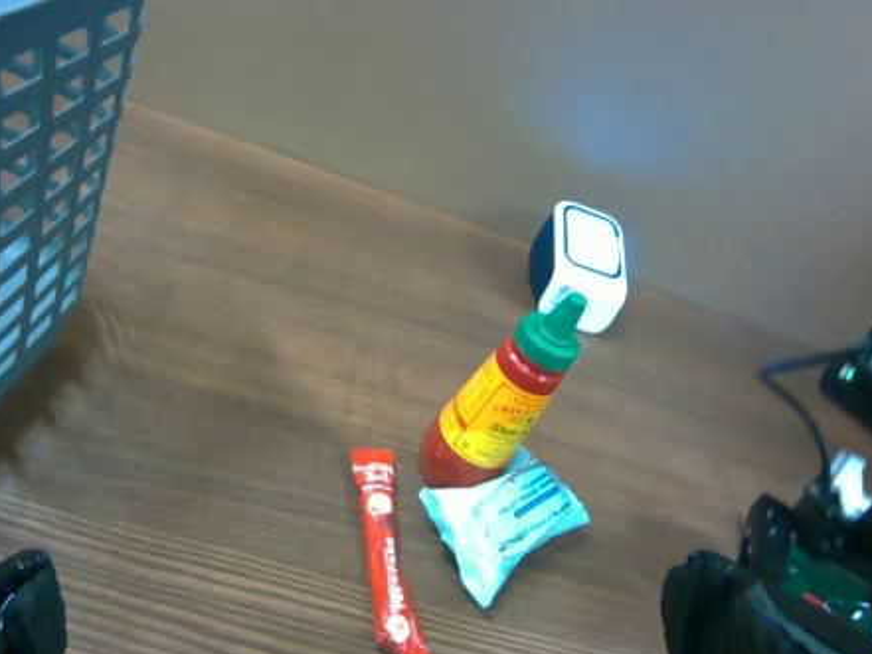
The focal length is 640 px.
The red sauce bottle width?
I'd put it at 4.9 cm.

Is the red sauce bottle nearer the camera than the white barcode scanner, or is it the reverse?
The red sauce bottle is nearer the lens.

